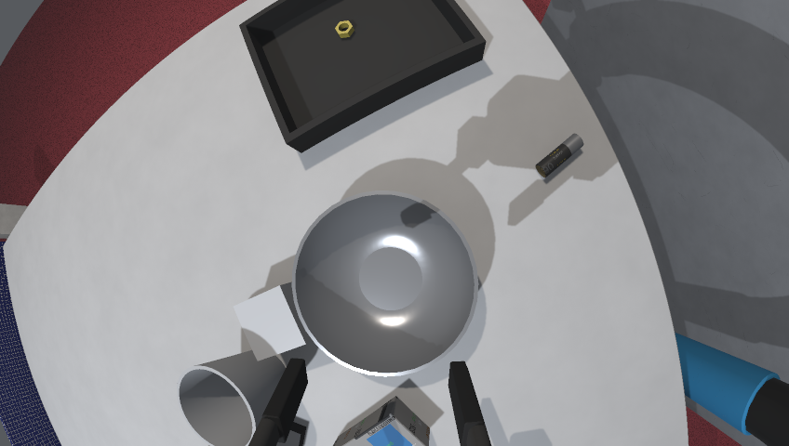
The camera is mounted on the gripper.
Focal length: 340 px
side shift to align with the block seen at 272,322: 91mm left
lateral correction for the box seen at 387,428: 2mm right
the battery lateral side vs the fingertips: Right
